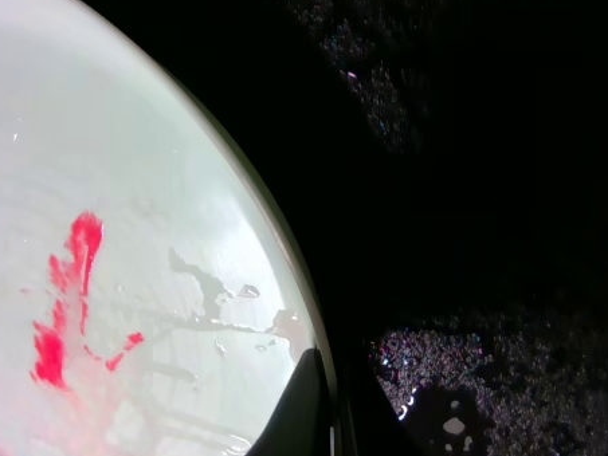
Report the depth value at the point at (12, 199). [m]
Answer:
0.12 m.
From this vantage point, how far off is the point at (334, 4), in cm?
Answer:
Somewhere near 8 cm.
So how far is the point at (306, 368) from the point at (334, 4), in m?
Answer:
About 0.07 m.
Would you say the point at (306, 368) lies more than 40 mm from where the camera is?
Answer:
yep
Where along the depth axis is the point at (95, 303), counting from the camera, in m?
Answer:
About 0.12 m from the camera.
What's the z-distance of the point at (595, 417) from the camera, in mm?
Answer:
It's roughly 99 mm from the lens.
